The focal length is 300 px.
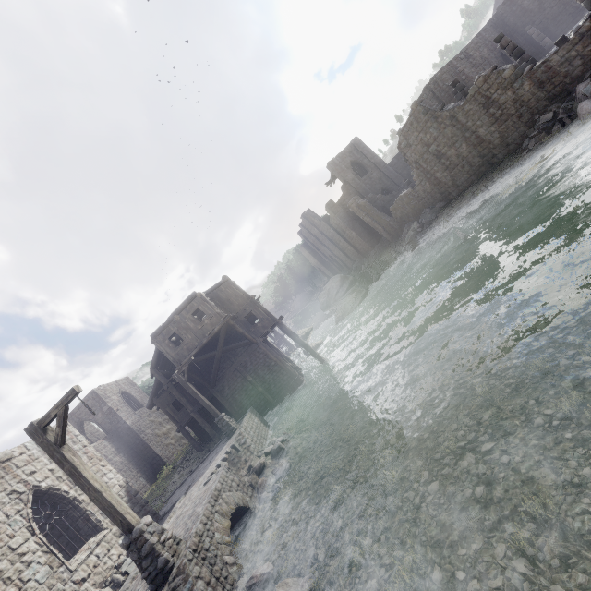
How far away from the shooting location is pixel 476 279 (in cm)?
1152

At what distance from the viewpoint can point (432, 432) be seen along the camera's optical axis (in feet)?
21.5

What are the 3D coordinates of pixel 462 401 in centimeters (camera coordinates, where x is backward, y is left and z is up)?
(-664, -374, -237)

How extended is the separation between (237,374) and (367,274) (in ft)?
76.2

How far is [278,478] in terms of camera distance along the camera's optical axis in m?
10.5

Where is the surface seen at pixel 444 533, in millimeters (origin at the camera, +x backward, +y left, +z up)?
(-4508, -2275, -3627)

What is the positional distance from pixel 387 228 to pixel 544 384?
105 ft

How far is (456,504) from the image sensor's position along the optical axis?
4734 mm

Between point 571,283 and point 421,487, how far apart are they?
18.8ft

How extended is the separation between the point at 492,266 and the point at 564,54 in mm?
11676

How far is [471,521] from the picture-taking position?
4344 millimetres

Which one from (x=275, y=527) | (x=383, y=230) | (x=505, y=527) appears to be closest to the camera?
(x=505, y=527)

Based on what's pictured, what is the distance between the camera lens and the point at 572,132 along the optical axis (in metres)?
13.5

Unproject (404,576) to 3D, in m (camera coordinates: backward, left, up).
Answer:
(-4.22, -1.55, -4.01)

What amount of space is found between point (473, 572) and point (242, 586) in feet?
19.5

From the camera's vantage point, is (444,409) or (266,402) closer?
(444,409)

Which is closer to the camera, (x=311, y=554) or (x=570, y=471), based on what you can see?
(x=570, y=471)

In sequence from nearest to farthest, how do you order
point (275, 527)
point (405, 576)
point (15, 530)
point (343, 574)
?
point (405, 576)
point (343, 574)
point (275, 527)
point (15, 530)

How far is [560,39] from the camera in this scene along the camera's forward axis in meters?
13.9

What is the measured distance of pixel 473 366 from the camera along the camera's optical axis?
24.2ft

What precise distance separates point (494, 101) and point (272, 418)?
2367cm

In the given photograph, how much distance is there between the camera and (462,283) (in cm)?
1248
